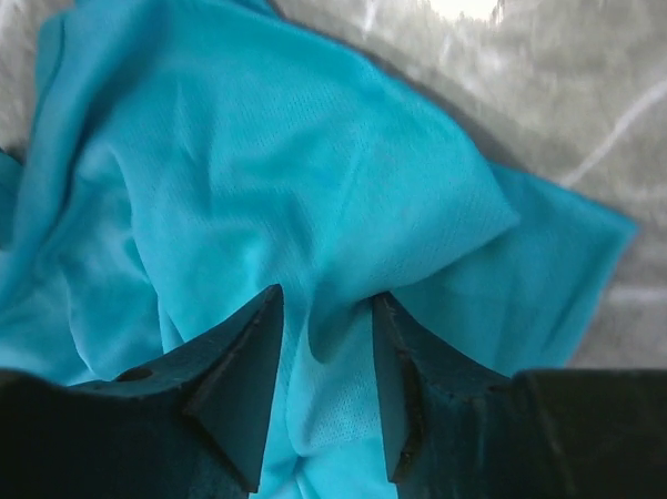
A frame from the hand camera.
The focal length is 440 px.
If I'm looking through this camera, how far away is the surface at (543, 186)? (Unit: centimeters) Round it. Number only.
12
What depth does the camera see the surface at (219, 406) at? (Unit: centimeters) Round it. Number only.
8
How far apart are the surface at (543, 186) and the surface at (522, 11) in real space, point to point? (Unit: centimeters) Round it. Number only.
5
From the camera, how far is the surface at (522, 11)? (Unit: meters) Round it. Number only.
0.11
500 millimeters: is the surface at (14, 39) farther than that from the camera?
No.
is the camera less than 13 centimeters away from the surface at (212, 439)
Yes.
